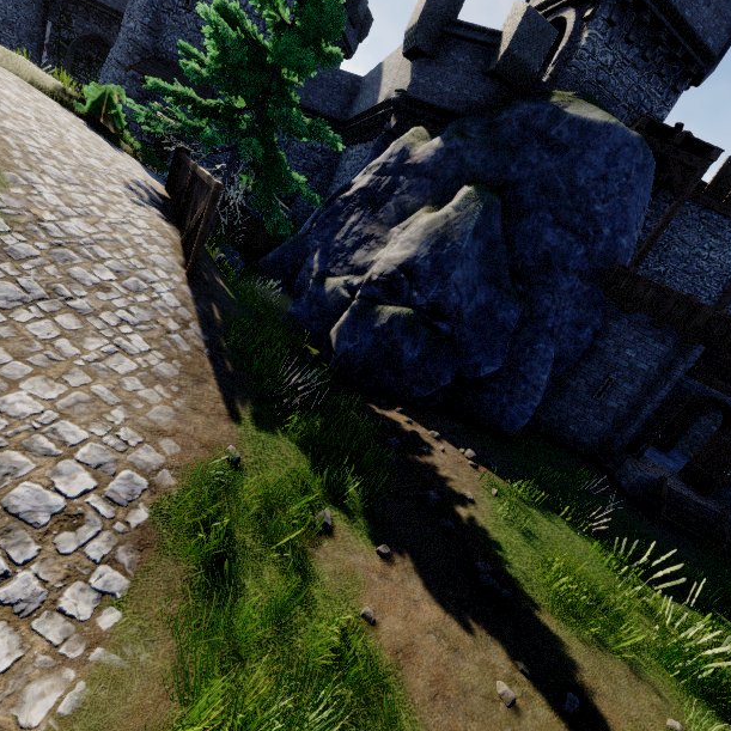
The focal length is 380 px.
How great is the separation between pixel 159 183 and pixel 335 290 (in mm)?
6960

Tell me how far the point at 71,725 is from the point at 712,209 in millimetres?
23885

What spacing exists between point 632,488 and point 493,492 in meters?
6.89

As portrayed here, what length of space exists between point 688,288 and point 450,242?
14.3 metres

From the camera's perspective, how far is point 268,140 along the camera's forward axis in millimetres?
11875

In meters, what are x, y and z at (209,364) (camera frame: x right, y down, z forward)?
(-2.63, -0.02, 6.40)

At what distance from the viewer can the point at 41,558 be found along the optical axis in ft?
10.2

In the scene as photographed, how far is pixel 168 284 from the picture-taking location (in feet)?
23.2

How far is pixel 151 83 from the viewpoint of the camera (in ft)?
37.4

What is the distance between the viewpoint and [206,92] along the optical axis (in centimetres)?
2353

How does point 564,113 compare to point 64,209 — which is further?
point 564,113

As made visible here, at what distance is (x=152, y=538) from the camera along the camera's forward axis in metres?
3.70

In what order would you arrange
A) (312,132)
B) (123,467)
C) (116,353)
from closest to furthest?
(123,467)
(116,353)
(312,132)

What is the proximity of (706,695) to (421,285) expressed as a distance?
345 inches

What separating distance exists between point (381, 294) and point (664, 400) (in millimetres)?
9880

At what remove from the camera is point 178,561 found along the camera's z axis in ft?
12.1

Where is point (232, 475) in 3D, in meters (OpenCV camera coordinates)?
(-1.71, 1.42, 4.88)

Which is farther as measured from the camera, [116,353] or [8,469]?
[116,353]

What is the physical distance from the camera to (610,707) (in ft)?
14.6

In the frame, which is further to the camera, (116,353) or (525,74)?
(525,74)

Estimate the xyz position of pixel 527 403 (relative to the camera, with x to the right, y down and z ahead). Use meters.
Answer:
(4.84, 1.16, 11.58)

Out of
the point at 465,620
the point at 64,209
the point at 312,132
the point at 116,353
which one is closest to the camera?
the point at 465,620

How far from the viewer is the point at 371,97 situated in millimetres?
18781
